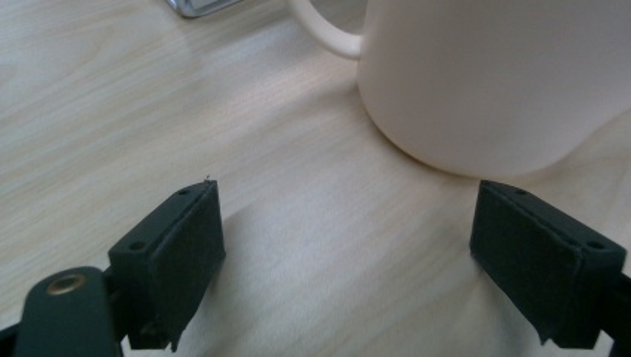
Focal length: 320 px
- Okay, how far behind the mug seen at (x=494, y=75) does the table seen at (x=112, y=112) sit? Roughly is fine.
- 5 centimeters
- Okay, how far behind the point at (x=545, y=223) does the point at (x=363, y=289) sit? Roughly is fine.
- 3 centimeters
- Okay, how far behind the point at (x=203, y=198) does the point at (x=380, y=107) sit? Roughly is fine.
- 3 centimeters
